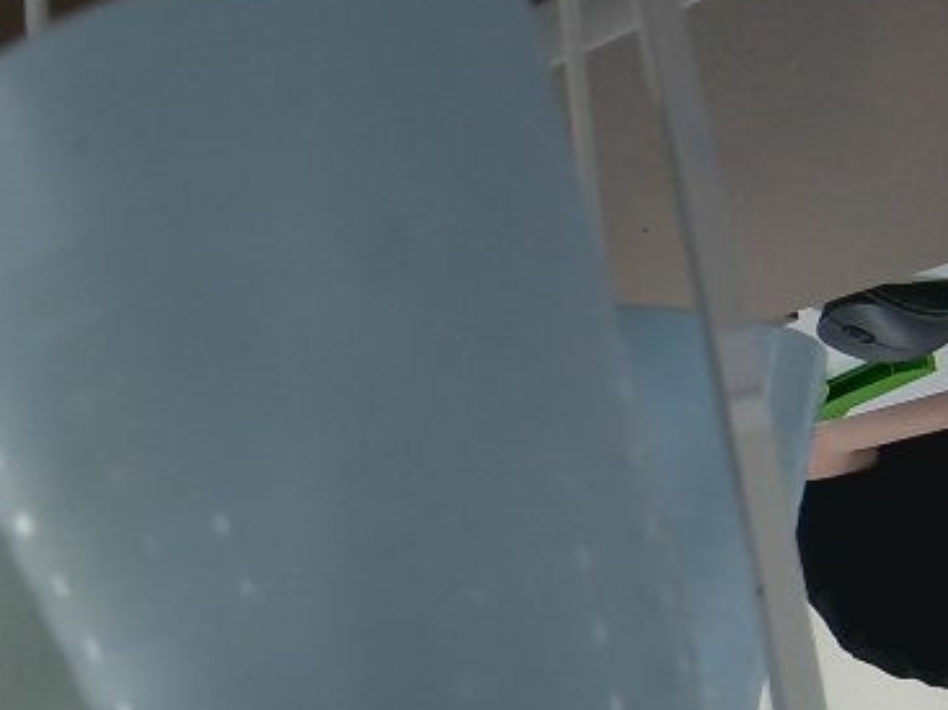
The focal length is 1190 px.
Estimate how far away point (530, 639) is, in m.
0.11
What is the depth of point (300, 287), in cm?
10.4
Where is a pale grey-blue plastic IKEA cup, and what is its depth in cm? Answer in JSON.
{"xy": [236, 256], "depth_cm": 10.3}
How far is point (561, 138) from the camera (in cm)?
12.4
